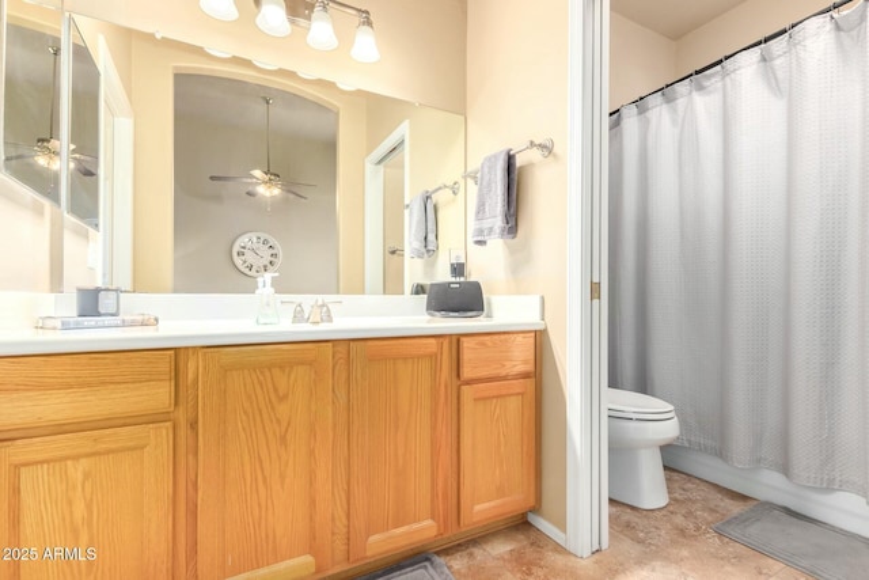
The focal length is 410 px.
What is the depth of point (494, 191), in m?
1.634
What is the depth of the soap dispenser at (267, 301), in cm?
137.1
